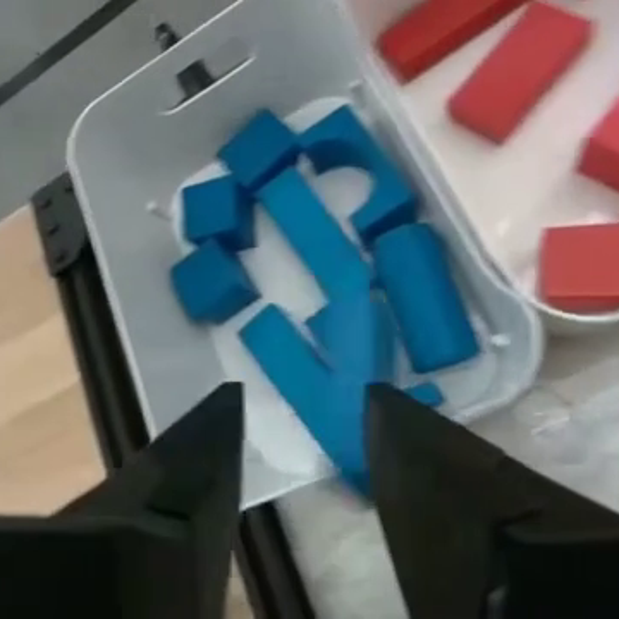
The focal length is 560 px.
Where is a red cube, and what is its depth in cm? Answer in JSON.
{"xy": [588, 282], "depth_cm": 20.8}
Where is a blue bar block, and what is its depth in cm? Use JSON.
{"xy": [410, 251], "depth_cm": 24.0}
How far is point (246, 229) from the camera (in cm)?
28.3
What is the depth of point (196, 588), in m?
0.065
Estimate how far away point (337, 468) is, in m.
0.240
